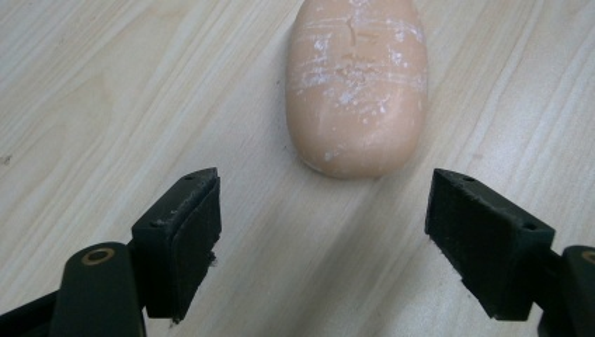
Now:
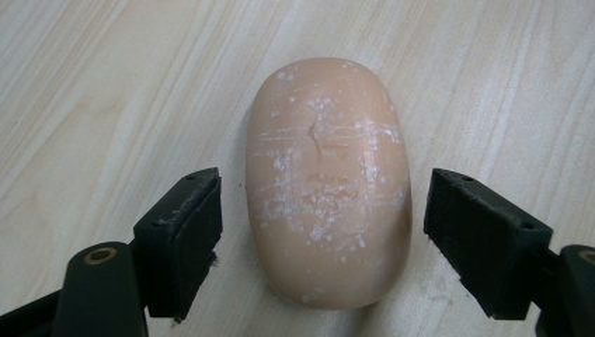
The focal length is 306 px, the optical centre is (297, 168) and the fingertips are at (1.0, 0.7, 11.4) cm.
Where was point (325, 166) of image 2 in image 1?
[357, 48]
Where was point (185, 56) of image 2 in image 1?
out of view
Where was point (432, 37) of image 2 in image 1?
out of view
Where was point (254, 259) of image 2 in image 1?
[283, 142]
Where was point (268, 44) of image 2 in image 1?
out of view
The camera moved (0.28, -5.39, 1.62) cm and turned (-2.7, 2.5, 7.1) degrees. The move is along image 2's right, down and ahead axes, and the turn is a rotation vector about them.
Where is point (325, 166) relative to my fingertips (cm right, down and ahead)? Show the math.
Match in image 1: (357, 48)
Lens distortion: small
With the camera's turn undone = (357, 48) rotated by (2.7, -2.5, -7.1) degrees = (328, 26)
Disparity in y = 26 - 166 = -140 px
Pixels from centre = 26 - 168 = -142 px
Depth = (focal length * move down - pixels from centre * move ahead) / disparity = (306 * (-5.39) - (-142) * 1.62) / (-140) = (-1649.34 - (-230.04)) / (-140) = -1419.3 / (-140) = 10.1 cm
Right of the camera = (x - centre x) * depth / focal length = (325 - 297) * 10.1 / 306 = 0.9 cm
Down from the camera = (y - centre y) * depth / focal length = (166 - 168) * 10.1 / 306 = -0.1 cm
Offset = (right, down, depth) - fingertips = (0.9, -0.1, 10.1) - (1.0, 0.7, 11.4) = (-0.1, -0.8, -1.3) cm
Is that point where the fingertips would close? maybe
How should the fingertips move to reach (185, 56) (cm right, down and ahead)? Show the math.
Match in image 1: out of view, so can't triangulate
Depth by eye ~ 14.1 cm
Right of the camera = (x - centre x) * depth / focal length = (185 - 297) * 14.1 / 306 = -5.2 cm
Down from the camera = (y - centre y) * depth / focal length = (56 - 168) * 14.1 / 306 = -5.2 cm
Offset = (right, down, depth) - fingertips = (-5.2, -5.2, 14.1) - (1.0, 0.7, 11.4) = (-6.2, -5.9, 2.7) cm
Is that point where the fingertips would close? no
